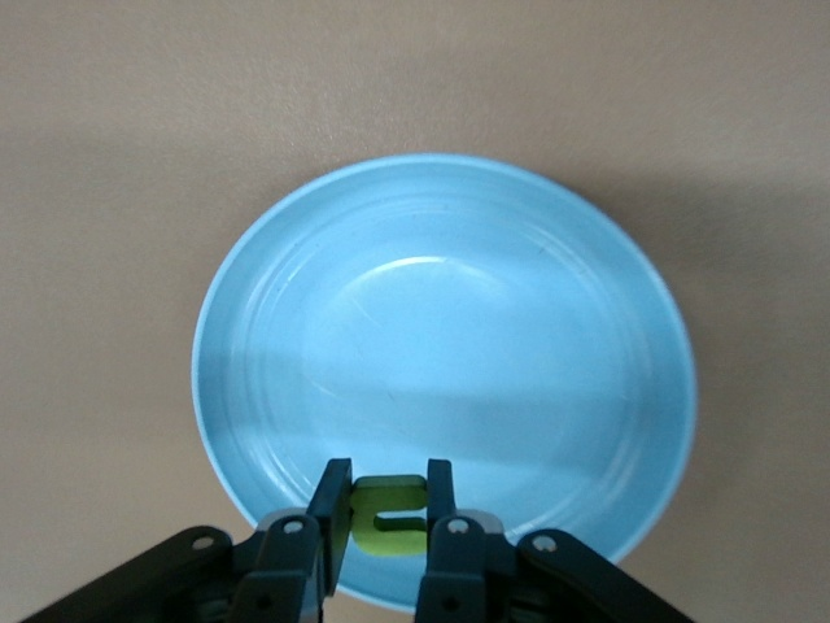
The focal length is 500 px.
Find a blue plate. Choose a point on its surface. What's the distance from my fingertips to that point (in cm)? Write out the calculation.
Where the fingertips would meet: at (387, 507), depth: about 16.4 cm
Blue plate: at (424, 305), depth: about 21.0 cm
Ahead = object depth - fingertip depth = 21.0 - 16.4 = 4.6 cm
Right of the fingertips: about 1.3 cm
Down from the fingertips: about -6.7 cm
Total distance = sqrt(ahead^2 + right^2 + down^2) = sqrt(4.6^2 + 1.3^2 + (-6.7)^2) = 8.2 cm
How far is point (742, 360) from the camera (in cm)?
20.4
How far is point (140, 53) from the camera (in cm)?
20.1
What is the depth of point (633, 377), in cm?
20.1
